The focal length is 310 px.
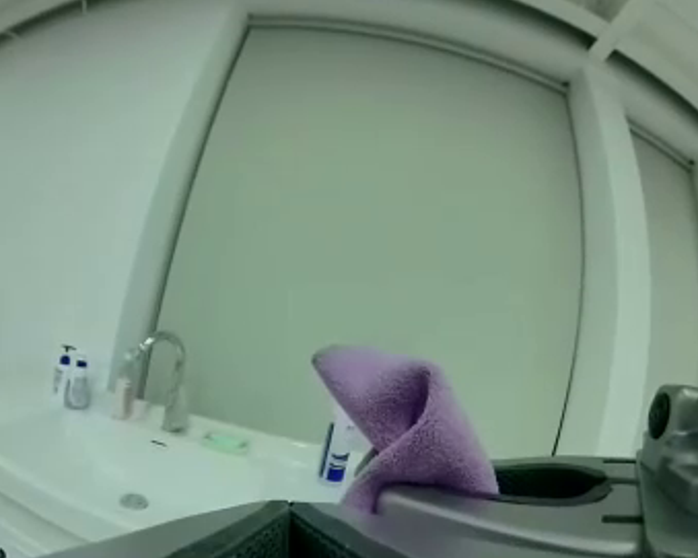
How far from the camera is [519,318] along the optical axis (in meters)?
1.085

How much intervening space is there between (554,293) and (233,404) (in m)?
1.229

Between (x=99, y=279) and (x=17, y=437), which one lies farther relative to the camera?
(x=99, y=279)

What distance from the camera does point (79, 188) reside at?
85.6 centimetres

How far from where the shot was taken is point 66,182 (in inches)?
33.84

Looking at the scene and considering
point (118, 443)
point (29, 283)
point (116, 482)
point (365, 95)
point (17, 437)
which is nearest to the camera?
point (17, 437)

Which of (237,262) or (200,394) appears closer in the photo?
(200,394)

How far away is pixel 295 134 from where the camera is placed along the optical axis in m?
1.169

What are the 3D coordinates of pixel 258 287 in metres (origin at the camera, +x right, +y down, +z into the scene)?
(-0.294, 0.021, 0.997)

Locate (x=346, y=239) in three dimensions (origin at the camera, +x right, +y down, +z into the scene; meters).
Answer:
(-0.006, -0.132, 1.072)

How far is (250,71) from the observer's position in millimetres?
1259

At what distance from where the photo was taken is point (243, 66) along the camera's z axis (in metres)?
1.266

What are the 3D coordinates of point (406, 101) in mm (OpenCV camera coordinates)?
(249, -724, 1261)

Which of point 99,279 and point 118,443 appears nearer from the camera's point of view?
point 118,443

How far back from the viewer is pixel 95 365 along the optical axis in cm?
70.3

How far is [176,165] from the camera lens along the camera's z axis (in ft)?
3.202

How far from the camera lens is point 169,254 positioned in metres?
0.992

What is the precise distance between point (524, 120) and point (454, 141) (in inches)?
16.42

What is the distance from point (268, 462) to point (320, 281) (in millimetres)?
586

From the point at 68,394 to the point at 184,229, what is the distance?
0.674m

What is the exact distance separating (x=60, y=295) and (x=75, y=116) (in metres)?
0.781

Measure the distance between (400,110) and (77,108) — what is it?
51.46 inches

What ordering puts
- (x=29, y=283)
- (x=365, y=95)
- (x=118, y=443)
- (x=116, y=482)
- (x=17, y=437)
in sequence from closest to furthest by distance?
(x=17, y=437) < (x=116, y=482) < (x=118, y=443) < (x=29, y=283) < (x=365, y=95)
